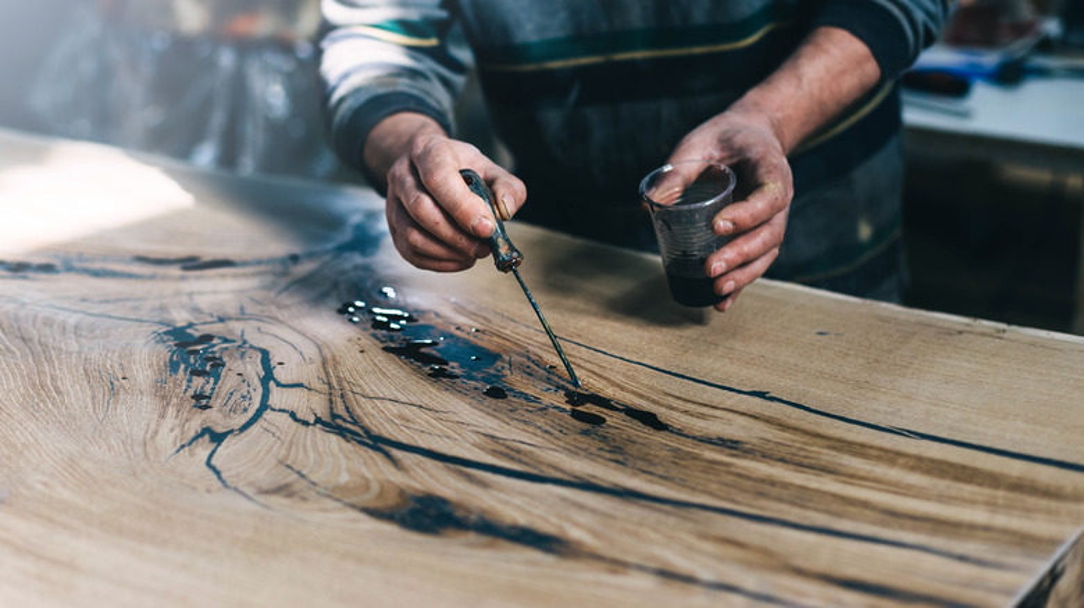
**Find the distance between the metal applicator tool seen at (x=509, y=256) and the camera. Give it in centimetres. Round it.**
Close to 71 centimetres.

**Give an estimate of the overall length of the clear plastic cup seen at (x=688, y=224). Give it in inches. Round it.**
It's 4 inches long.

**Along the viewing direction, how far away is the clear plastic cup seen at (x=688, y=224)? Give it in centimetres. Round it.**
The clear plastic cup seen at (x=688, y=224) sits about 69 centimetres away.

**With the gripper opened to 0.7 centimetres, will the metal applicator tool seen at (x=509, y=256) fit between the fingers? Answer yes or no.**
no

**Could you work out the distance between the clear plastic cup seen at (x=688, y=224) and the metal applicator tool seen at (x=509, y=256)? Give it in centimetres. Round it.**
Looks like 12 centimetres.

